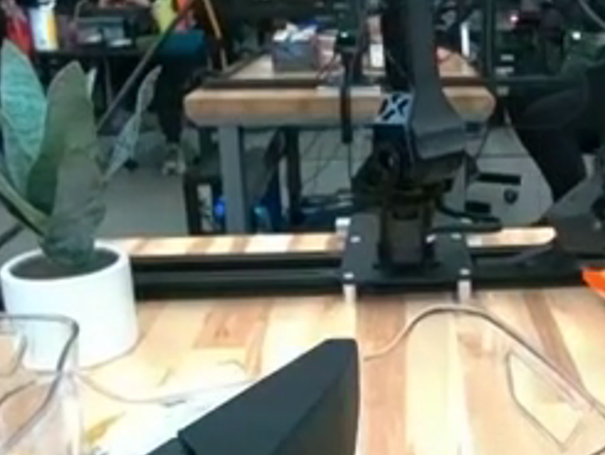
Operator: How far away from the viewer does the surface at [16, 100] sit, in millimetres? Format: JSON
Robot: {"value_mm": 658}
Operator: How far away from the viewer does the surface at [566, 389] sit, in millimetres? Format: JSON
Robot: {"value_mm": 571}
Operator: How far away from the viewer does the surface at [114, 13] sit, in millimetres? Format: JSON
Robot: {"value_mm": 3895}
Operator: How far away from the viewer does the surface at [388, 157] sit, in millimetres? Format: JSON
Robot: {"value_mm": 726}
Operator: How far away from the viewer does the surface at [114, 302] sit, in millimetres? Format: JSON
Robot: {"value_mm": 674}
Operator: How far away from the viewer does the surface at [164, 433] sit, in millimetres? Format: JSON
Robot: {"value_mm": 560}
